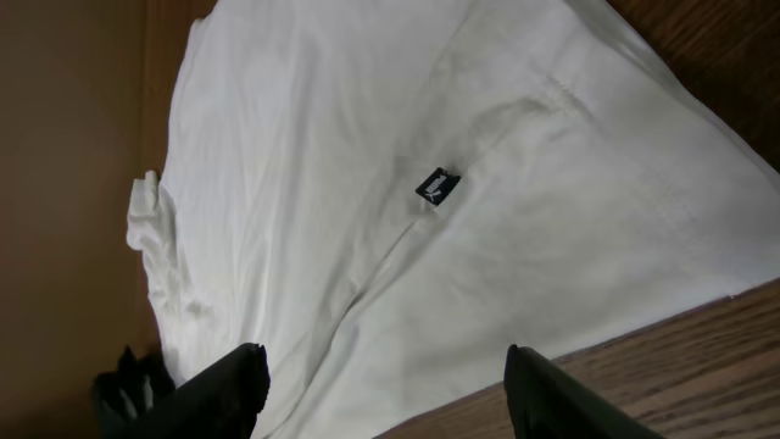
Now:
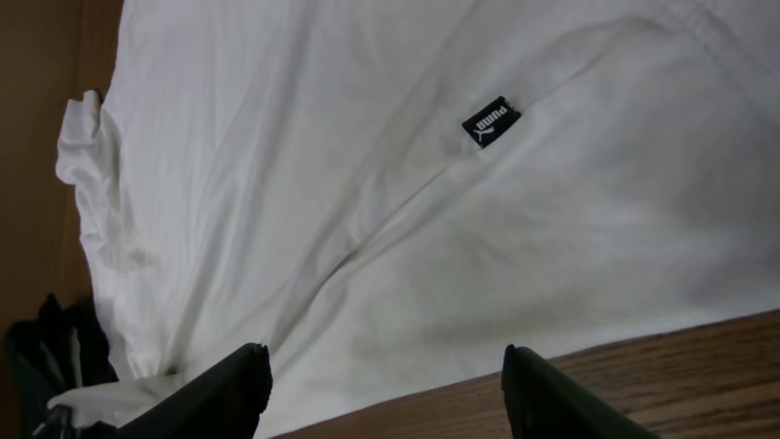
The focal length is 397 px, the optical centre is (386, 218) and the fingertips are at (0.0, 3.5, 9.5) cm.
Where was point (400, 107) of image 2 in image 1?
[374, 177]
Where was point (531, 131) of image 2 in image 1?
[471, 189]
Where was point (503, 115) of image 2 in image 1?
[445, 180]
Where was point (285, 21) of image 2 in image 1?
[288, 109]
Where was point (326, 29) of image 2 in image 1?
[319, 116]
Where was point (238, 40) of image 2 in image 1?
[256, 127]
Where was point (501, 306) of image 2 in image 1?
[474, 332]
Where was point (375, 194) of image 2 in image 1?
[365, 248]
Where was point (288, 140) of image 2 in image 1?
[299, 205]
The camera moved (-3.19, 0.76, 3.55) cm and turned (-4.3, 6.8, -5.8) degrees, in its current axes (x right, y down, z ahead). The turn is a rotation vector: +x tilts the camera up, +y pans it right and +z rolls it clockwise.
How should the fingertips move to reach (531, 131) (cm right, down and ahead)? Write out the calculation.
Same point in image 1: (471, 189)
Lens distortion: small
Corrected for the turn = (471, 189) rotated by (4.3, -6.8, 5.8) degrees = (427, 166)
Disparity in x = 427 − 531 = -104 px
Pixels from centre = 427 − 386 = 41 px
Depth = (focal length × move right − pixels from centre × move ahead) ÷ disparity = (397 × (-3.19) − 41 × 3.55) ÷ (-104) = (-1266.43 − 145.55) ÷ (-104) = -1411.98 ÷ (-104) = 13.6 cm
Right of the camera = (x − centre x) × depth ÷ focal length = (531 − 386) × 13.6 ÷ 397 = 5.0 cm
Down from the camera = (y − centre y) × depth ÷ focal length = (131 − 218) × 13.6 ÷ 397 = -3.0 cm
Offset = (right, down, depth) − fingertips = (5.0, -3.0, 13.6) − (0.0, 3.5, 9.5) = (5.0, -6.5, 4.1) cm
If I closed now, would that point be between the fingertips? no
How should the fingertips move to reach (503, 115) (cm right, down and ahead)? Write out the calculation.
Same point in image 1: (445, 180)
Lens distortion: small
Corrected for the turn = (445, 180) rotated by (4.3, -6.8, 5.8) degrees = (403, 154)
Disparity in x = 403 − 503 = -100 px
Pixels from centre = 403 − 386 = 17 px
Depth = (focal length × move right − pixels from centre × move ahead) ÷ disparity = (397 × (-3.19) − 17 × 3.55) ÷ (-100) = (-1266.43 − 60.35) ÷ (-100) = -1326.78 ÷ (-100) = 13.3 cm
Right of the camera = (x − centre x) × depth ÷ focal length = (503 − 386) × 13.3 ÷ 397 = 3.9 cm
Down from the camera = (y − centre y) × depth ÷ focal length = (115 − 218) × 13.3 ÷ 397 = -3.5 cm
Offset = (right, down, depth) − fingertips = (3.9, -3.5, 13.3) − (0.0, 3.5, 9.5) = (3.9, -7.0, 3.8) cm
If I closed now, would that point be between the fingertips? no
